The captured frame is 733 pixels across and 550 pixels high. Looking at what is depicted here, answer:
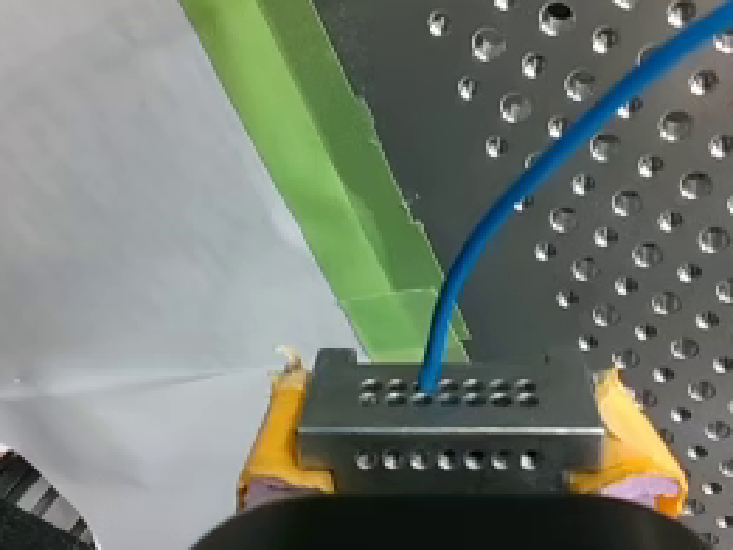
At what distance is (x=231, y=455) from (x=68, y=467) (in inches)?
5.05

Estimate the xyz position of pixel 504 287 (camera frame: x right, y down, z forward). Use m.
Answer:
(0.047, 0.004, 0.283)

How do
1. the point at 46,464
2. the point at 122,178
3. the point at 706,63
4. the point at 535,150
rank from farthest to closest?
1. the point at 46,464
2. the point at 122,178
3. the point at 535,150
4. the point at 706,63

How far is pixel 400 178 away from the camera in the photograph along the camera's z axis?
0.269 meters

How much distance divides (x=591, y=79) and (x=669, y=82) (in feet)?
0.070

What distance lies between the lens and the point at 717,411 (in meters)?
0.288

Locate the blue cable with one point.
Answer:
[565,138]

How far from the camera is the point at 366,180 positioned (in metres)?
0.274

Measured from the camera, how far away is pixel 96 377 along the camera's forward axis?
41.2 cm

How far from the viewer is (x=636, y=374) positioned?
28.9 centimetres

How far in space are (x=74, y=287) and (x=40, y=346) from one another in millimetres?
58

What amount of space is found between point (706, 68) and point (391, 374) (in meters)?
0.144

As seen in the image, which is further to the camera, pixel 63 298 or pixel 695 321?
pixel 63 298

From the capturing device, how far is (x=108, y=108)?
29.4 centimetres

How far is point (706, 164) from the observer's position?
9.24 inches

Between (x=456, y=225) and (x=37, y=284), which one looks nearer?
(x=456, y=225)

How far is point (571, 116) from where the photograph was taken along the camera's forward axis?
23.8 cm

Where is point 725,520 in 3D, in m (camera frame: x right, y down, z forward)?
(0.142, 0.098, 0.325)
